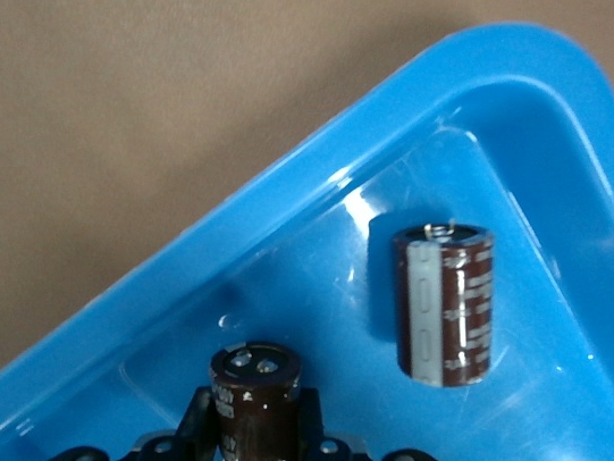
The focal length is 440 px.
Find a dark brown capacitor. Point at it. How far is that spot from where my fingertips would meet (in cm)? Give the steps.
Where the fingertips would meet: at (256, 428), depth ~ 16.4 cm
Dark brown capacitor: at (445, 303), depth ~ 12.3 cm
Ahead = object depth - fingertip depth = 12.3 - 16.4 = -4.1 cm
Right of the fingertips ~ 5.5 cm
Down from the fingertips ~ -5.1 cm
Total distance = sqrt(ahead**2 + right**2 + down**2) = sqrt((-4.1)**2 + 5.5**2 + (-5.1)**2) = 8.5 cm
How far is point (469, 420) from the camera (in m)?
0.170
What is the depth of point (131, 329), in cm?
11.4
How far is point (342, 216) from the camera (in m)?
0.143
